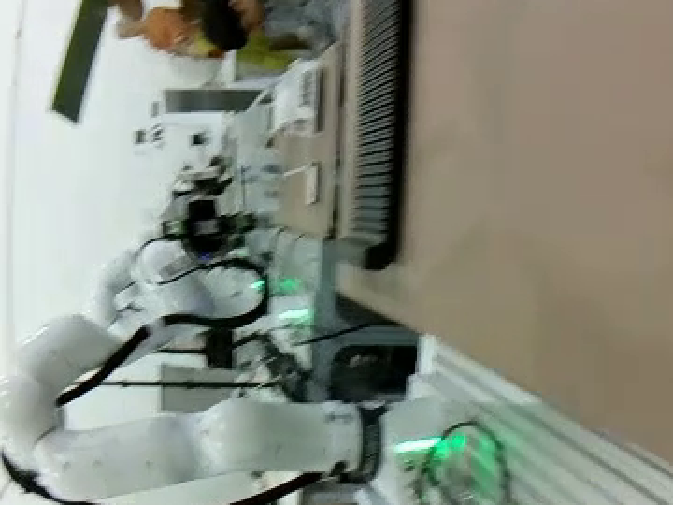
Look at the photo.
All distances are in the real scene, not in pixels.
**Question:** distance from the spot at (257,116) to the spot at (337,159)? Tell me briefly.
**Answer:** Straight line: 139cm.

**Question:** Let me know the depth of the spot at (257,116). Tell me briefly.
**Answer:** 321cm.

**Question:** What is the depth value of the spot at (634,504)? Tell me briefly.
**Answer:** 59cm.

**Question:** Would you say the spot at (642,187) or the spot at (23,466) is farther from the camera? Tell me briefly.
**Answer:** The farther one is the spot at (23,466).

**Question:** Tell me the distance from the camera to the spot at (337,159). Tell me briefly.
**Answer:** Maybe 194cm.

